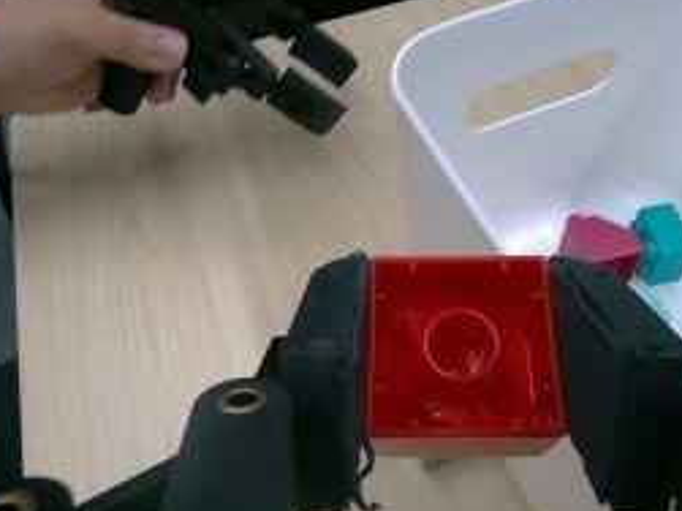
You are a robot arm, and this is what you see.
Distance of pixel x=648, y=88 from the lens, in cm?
29.1 cm
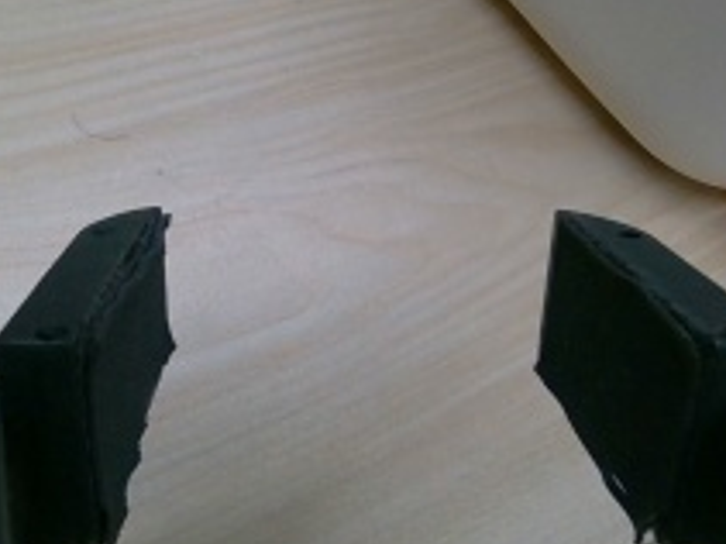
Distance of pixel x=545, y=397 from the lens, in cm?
16.4 cm
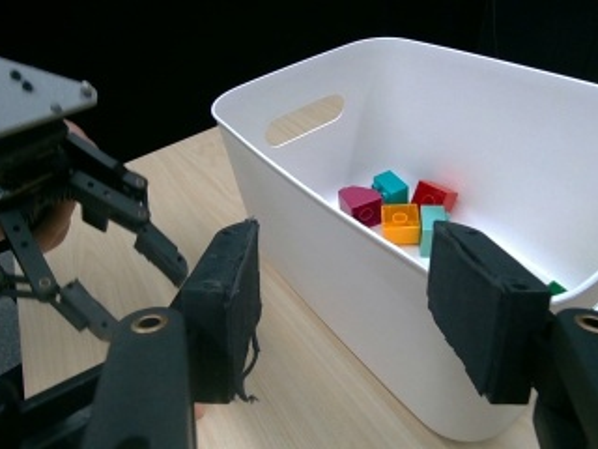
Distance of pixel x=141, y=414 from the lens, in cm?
5.1 cm
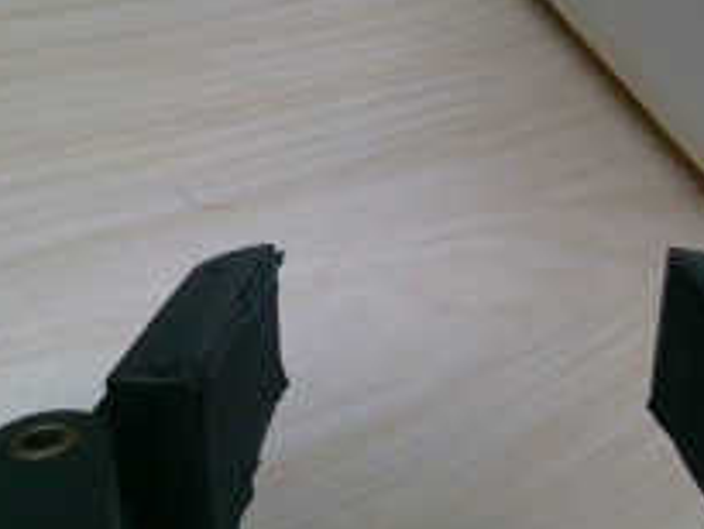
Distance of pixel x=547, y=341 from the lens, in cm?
16.9 cm
